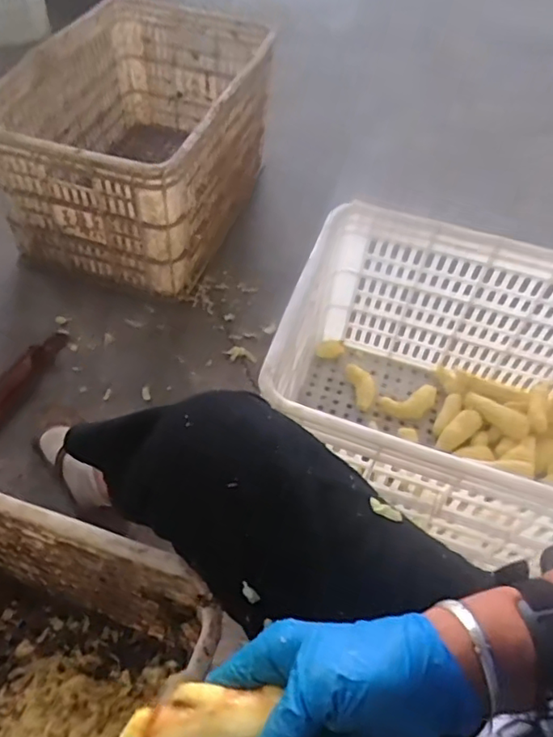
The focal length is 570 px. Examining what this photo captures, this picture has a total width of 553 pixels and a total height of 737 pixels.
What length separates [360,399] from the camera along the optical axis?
2.988 feet

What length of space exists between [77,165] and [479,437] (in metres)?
0.718

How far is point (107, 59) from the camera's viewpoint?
45.42 inches

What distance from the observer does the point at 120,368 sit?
36.63 inches

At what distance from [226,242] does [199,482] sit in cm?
73.8

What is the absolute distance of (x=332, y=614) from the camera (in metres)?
0.394

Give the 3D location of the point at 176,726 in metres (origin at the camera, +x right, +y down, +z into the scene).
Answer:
(-0.051, 0.183, 0.298)

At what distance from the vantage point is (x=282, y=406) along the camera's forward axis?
574 mm

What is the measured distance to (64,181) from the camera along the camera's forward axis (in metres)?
0.860

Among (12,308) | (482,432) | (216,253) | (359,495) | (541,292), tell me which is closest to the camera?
(359,495)

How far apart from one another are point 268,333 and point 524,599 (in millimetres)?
727

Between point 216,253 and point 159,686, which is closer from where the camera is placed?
point 159,686

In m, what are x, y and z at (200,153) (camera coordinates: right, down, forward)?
(-0.119, -0.341, 0.889)

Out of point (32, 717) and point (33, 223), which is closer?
point (32, 717)

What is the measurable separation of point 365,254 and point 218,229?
33.3 centimetres

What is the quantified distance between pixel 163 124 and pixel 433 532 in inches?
42.35

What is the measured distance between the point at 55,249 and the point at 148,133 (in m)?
0.468

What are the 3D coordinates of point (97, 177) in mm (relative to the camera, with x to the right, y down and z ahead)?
(-266, -285, 834)

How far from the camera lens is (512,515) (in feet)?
2.000

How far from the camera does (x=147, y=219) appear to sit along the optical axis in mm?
873

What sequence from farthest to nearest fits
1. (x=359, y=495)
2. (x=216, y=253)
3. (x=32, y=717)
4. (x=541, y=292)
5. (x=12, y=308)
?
(x=216, y=253) → (x=12, y=308) → (x=541, y=292) → (x=32, y=717) → (x=359, y=495)

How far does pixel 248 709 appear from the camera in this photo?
0.980 ft

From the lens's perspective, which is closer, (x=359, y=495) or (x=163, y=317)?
(x=359, y=495)
